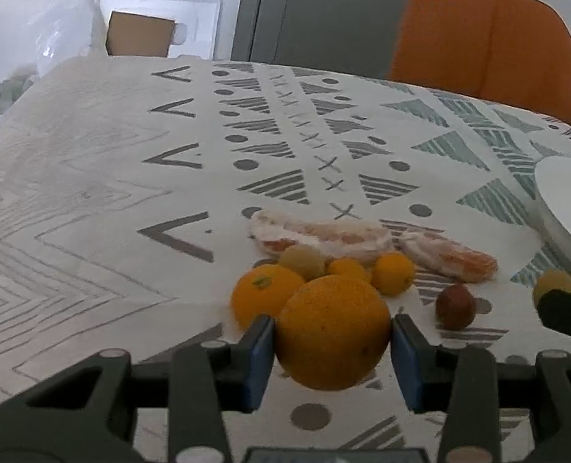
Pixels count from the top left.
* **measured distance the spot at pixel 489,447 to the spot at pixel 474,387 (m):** 0.021
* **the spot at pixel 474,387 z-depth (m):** 0.080
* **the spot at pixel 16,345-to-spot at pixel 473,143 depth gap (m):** 0.252
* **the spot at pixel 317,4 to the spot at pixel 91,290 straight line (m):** 1.608
